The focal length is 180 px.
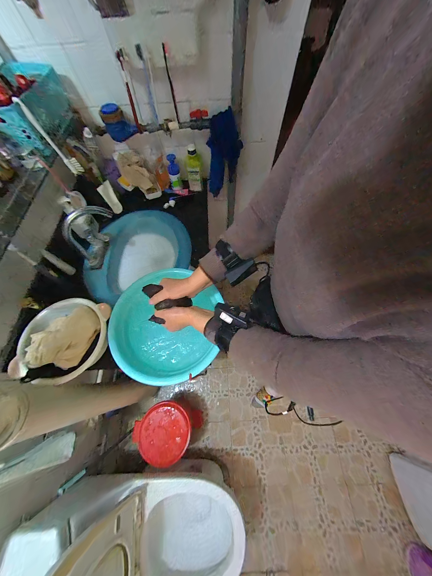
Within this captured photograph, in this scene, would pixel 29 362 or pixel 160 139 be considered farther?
pixel 160 139

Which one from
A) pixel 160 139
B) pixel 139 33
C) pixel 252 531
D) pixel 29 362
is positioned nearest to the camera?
pixel 29 362

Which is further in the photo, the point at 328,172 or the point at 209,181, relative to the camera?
the point at 209,181

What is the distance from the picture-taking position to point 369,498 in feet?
2.981

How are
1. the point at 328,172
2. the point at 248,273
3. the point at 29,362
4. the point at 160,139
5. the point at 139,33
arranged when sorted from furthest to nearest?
the point at 160,139 > the point at 139,33 > the point at 29,362 > the point at 248,273 > the point at 328,172

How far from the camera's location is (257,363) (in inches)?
45.87

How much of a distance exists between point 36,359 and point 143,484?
0.626 meters

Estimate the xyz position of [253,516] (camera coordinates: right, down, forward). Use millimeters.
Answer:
(182, 1110, 896)

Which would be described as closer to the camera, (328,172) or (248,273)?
(328,172)

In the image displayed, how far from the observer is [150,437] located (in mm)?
798

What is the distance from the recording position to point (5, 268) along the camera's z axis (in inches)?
20.83

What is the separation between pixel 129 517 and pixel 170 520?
31.9 cm

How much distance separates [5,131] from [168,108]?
52.1 cm

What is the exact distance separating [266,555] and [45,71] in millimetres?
2033

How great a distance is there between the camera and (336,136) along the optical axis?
179 mm

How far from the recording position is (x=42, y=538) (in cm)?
48.6

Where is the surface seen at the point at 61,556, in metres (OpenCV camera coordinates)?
(-0.381, 0.663, 0.454)

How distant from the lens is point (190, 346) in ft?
1.802

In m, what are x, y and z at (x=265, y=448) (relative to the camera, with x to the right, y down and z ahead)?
(0.273, 0.882, 1.014)

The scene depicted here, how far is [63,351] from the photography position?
0.508 metres

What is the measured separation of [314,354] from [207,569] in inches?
38.88

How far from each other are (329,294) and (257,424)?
1176mm

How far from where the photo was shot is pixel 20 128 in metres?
0.496
